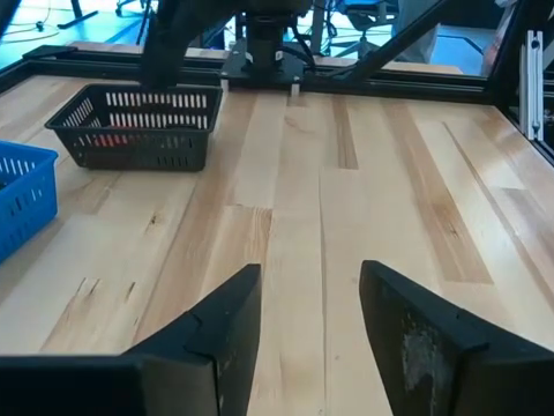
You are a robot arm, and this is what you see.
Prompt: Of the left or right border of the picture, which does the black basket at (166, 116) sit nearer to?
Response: left

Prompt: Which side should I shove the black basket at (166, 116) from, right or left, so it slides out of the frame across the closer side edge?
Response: right

